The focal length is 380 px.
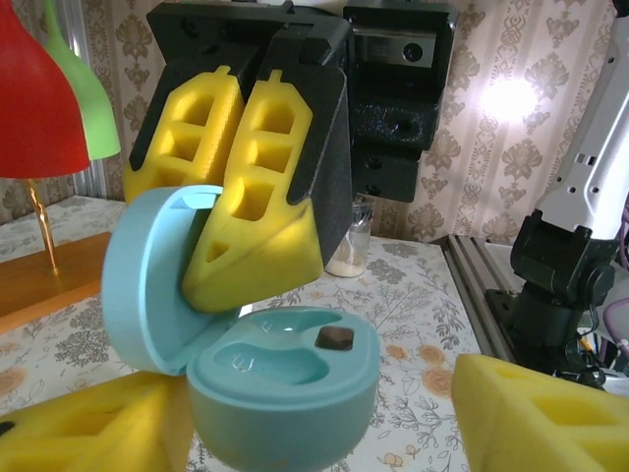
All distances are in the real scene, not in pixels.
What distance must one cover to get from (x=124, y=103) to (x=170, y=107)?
0.728 m

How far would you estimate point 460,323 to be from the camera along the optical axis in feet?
1.537

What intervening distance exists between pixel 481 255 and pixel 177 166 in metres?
0.641

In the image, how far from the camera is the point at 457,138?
0.661 m

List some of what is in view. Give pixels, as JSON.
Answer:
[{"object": "light-blue case", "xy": [285, 383]}]

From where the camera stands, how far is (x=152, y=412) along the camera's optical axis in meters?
0.068

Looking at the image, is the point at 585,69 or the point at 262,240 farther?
the point at 585,69

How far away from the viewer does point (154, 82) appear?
0.697 m

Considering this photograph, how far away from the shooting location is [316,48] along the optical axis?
0.102 meters

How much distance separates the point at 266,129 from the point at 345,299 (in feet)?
1.342

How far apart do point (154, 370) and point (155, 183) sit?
5.1cm

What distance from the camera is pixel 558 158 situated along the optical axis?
25.73 inches

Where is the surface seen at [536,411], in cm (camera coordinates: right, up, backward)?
(3.9, -3.1, -6.7)

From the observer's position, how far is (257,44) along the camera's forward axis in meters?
0.117

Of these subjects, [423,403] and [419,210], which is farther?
[419,210]

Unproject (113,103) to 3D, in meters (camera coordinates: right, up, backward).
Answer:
(-0.389, 0.253, -0.723)

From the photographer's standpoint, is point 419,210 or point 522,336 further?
point 419,210

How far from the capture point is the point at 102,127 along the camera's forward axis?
0.406m
